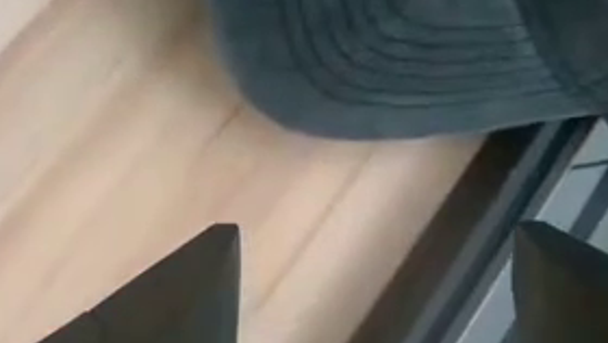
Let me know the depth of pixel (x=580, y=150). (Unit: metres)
0.232 metres.
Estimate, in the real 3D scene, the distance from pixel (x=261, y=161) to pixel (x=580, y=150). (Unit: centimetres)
10.9 centimetres.
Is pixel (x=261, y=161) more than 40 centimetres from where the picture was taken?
No.
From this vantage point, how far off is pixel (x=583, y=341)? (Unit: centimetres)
8.5 centimetres.
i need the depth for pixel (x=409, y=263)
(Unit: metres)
0.226 metres.
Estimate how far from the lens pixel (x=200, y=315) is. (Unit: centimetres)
7.9 centimetres.
